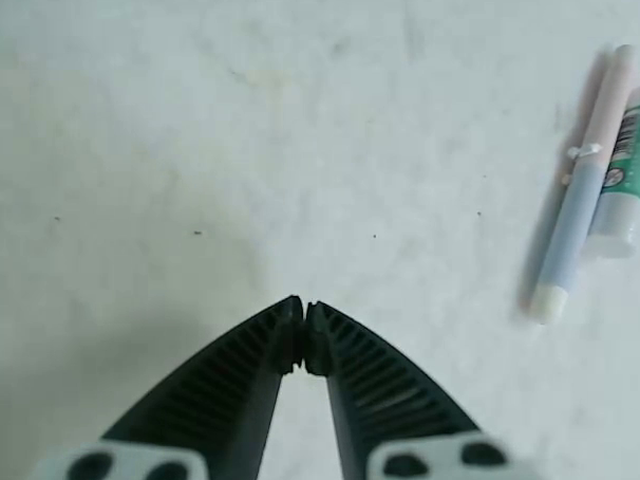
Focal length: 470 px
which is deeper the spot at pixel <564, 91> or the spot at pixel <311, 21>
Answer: the spot at pixel <564, 91>
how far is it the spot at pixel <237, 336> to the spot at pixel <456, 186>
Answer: 0.109 m
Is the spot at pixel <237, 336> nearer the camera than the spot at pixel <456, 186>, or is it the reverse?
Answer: the spot at pixel <237, 336>
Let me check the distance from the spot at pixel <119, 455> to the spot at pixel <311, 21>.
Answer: 0.143 m
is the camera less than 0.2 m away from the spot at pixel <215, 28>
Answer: yes
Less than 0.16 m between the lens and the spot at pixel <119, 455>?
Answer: yes
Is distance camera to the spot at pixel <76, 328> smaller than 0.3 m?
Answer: yes
